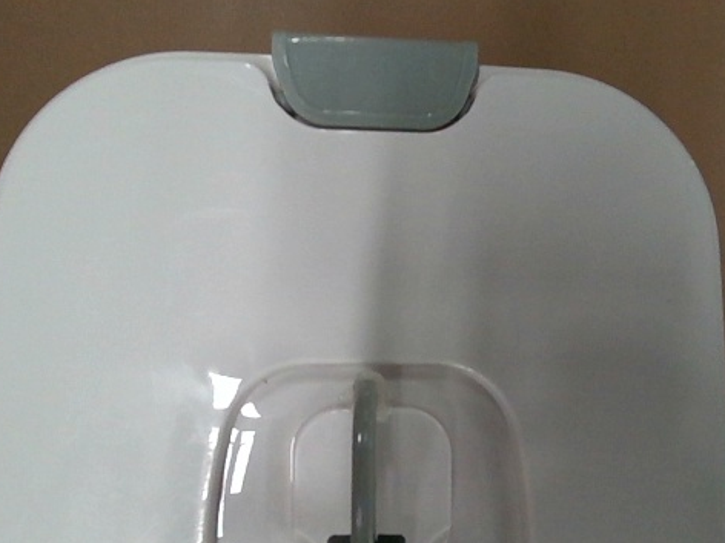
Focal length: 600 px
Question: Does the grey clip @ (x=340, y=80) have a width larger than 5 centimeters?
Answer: no

